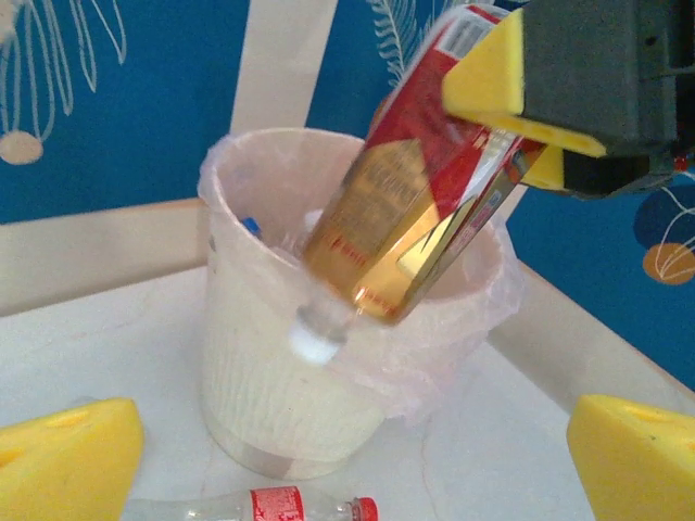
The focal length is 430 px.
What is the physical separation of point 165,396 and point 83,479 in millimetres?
463

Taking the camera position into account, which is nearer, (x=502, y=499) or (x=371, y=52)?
(x=502, y=499)

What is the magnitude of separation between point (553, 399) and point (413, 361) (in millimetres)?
518

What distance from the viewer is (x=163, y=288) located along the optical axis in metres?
0.614

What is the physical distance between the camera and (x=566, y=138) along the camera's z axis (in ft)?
0.479

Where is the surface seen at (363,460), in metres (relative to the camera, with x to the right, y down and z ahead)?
(0.018, 0.239, 0.506)

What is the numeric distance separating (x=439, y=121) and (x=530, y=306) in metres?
0.661

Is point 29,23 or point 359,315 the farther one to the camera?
point 29,23

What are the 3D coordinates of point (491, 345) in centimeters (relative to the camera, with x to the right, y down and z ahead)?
(25.0, 15.0, 74.4)

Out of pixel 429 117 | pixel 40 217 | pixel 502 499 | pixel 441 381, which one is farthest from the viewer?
pixel 502 499

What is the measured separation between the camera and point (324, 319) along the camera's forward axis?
224 millimetres

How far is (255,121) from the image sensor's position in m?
0.577

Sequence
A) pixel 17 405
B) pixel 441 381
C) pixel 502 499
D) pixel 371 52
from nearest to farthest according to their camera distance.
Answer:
pixel 441 381
pixel 17 405
pixel 502 499
pixel 371 52

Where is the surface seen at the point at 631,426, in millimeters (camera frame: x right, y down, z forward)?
(50, 30, 75)

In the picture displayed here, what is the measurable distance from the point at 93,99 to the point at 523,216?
63.8cm

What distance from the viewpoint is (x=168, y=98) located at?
1.572 ft

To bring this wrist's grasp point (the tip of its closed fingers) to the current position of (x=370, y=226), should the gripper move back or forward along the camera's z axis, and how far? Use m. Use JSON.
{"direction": "forward", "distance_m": 0.094}

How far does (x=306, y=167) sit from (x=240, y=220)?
9.4 centimetres

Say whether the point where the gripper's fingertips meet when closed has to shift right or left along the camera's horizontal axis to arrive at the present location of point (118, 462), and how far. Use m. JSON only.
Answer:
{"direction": "left", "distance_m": 0.048}

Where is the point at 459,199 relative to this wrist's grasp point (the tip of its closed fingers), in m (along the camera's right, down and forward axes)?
(0.045, -0.060, 0.085)

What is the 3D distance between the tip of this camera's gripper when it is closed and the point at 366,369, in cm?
19.3

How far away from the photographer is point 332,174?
486mm

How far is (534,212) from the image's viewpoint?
27.98 inches

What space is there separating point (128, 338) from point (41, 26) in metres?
0.344

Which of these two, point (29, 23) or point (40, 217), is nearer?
point (29, 23)

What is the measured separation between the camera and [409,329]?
0.271 metres

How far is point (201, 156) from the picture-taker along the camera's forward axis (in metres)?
0.556
